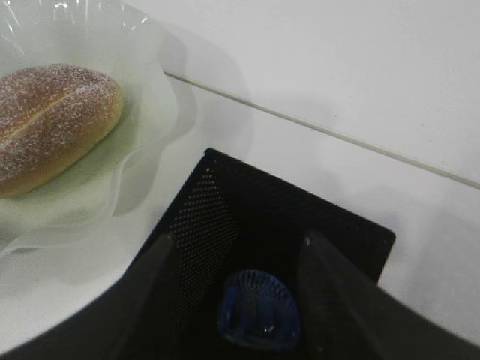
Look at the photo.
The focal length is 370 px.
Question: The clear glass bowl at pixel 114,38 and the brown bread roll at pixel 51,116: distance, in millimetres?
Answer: 91

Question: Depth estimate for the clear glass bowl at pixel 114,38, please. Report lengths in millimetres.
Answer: 279

